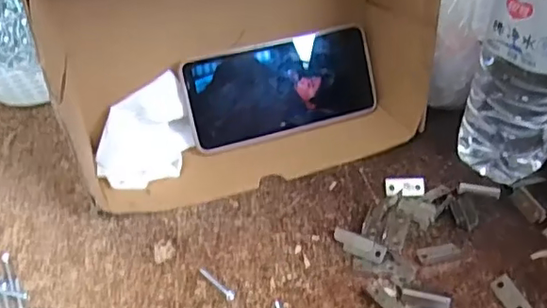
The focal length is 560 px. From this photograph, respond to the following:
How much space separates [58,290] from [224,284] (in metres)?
0.108

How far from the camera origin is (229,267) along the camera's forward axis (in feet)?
1.245

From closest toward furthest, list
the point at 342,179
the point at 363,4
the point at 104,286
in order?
the point at 104,286
the point at 342,179
the point at 363,4

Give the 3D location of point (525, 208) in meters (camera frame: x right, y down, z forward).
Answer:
(0.186, 0.040, 0.416)

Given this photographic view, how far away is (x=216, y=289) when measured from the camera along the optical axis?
364 mm

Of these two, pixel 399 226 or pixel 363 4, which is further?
pixel 363 4

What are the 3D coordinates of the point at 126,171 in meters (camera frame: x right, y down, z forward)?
(-0.113, 0.013, 0.433)

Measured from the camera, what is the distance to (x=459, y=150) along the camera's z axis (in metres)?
0.475

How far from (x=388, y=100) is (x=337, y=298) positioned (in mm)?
206

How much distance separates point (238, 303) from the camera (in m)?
0.357

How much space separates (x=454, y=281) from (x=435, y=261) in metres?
0.019

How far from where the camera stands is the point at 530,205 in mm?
418

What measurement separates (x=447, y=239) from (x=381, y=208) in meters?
0.051

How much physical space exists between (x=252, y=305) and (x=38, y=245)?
161 mm

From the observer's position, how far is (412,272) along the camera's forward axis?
37.3 centimetres

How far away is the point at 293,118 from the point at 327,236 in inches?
4.80

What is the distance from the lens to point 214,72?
458 mm

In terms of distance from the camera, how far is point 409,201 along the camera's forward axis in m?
0.424

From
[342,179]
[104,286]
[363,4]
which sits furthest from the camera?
[363,4]

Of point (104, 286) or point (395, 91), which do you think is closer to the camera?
point (104, 286)

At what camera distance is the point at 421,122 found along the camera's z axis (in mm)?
468

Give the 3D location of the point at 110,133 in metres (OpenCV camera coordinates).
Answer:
(-0.128, -0.016, 0.442)

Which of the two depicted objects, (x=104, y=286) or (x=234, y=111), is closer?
(x=104, y=286)
